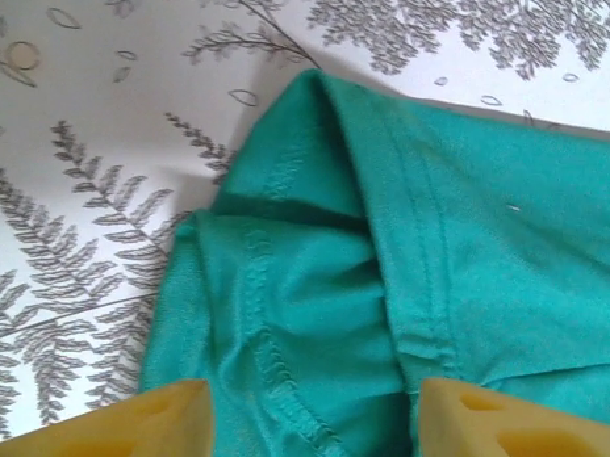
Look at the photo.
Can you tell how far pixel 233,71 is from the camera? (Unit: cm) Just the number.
14.6
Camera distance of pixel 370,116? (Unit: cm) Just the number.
14.2
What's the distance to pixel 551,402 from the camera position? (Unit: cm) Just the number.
17.3
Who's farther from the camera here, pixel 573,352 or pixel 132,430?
pixel 573,352
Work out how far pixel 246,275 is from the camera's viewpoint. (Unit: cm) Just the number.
13.8
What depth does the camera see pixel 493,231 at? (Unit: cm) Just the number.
15.7
